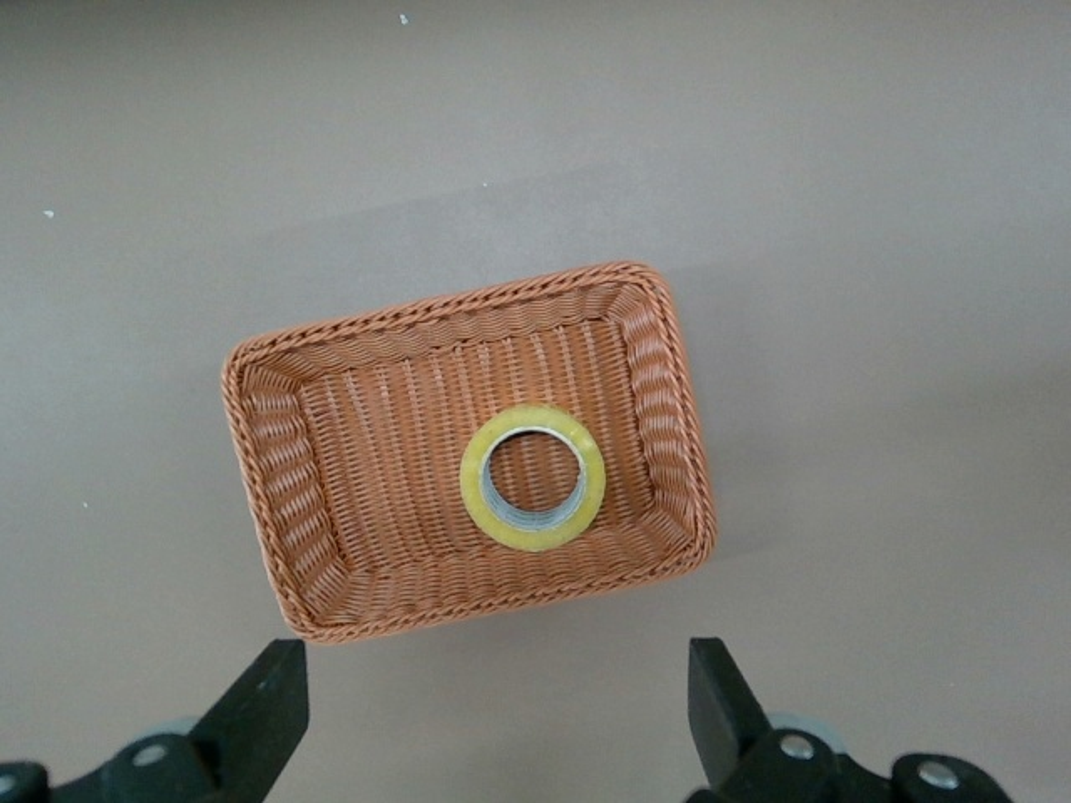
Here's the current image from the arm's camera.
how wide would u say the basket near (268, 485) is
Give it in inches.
Just about 9 in.
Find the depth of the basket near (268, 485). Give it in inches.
Close to 19 in.
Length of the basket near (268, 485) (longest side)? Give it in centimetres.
Looks like 34 cm.
